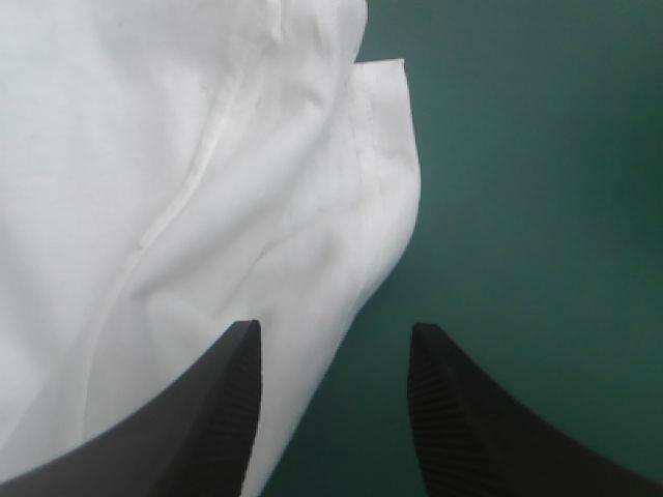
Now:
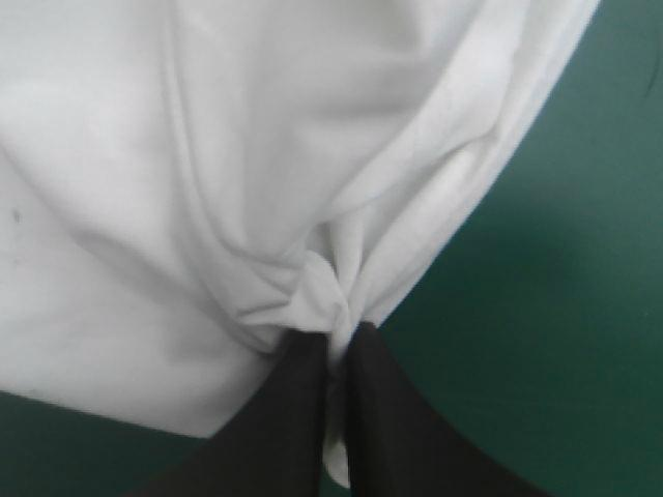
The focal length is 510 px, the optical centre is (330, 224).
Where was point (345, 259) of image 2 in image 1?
out of view
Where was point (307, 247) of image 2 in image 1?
out of view
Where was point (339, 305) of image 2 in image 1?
out of view
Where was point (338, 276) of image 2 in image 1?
out of view
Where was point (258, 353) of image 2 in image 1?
out of view
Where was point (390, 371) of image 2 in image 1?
on the gripper
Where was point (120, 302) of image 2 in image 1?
out of view
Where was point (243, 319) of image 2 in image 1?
out of view
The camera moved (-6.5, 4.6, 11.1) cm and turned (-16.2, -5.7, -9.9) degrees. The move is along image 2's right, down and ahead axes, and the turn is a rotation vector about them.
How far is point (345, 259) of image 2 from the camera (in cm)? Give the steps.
In image 1: out of view, so can't triangulate
Depth ~ 10.9 cm
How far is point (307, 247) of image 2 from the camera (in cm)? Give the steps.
In image 1: out of view, so can't triangulate
Depth ~ 11.1 cm
